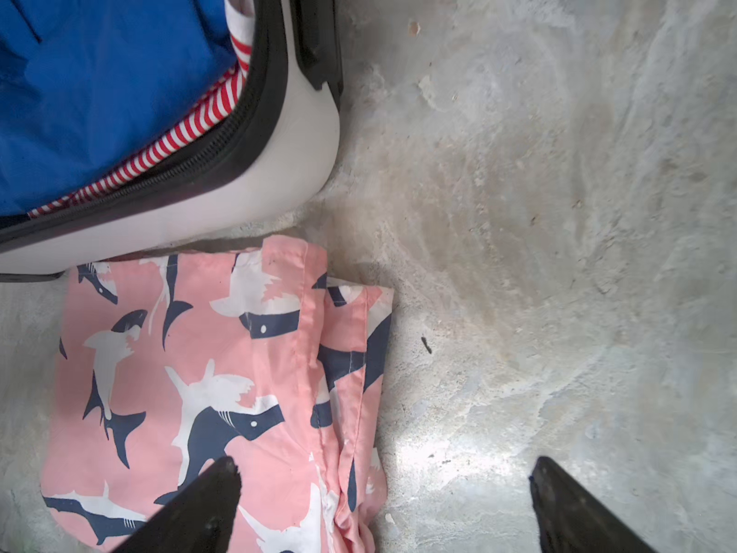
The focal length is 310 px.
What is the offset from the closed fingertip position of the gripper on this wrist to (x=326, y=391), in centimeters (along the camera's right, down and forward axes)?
(-2.5, 0.5, 8.3)

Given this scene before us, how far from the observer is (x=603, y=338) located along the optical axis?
0.162 meters

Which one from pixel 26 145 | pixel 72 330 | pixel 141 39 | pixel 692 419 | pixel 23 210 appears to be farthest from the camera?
pixel 72 330

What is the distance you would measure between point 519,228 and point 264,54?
0.150 metres

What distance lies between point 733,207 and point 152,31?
30.7cm

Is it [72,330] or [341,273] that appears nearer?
[341,273]

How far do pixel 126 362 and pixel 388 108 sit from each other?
11.44 inches

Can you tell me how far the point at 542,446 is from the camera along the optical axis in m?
0.170

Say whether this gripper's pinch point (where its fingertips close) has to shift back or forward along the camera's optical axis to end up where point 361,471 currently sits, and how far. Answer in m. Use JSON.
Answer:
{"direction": "forward", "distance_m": 0.084}

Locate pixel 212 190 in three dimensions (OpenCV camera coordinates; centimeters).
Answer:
(-7.3, -3.7, 15.1)

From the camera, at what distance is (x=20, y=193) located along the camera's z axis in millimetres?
249

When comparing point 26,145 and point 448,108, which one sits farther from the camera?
point 26,145

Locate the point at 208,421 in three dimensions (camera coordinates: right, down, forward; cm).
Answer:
(-11.7, 10.0, 22.7)

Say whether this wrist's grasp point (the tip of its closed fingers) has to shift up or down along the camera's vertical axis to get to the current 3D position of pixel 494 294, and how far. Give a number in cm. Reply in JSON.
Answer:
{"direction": "up", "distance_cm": 4.6}

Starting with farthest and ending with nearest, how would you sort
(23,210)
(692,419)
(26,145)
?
(23,210) > (26,145) > (692,419)

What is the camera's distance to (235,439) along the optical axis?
0.716 ft

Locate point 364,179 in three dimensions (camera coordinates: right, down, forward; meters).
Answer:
(-0.003, -0.061, 0.220)

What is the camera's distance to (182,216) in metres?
0.186

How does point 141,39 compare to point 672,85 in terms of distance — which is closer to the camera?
point 672,85

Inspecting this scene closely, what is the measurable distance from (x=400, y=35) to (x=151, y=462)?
1.169ft

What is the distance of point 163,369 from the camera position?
251mm

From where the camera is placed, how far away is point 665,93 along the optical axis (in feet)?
0.523

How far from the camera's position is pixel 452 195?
197 millimetres

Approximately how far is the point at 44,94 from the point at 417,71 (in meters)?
0.276

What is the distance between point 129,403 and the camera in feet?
0.870

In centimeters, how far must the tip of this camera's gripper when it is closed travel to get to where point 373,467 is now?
12.4

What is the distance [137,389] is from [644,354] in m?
0.359
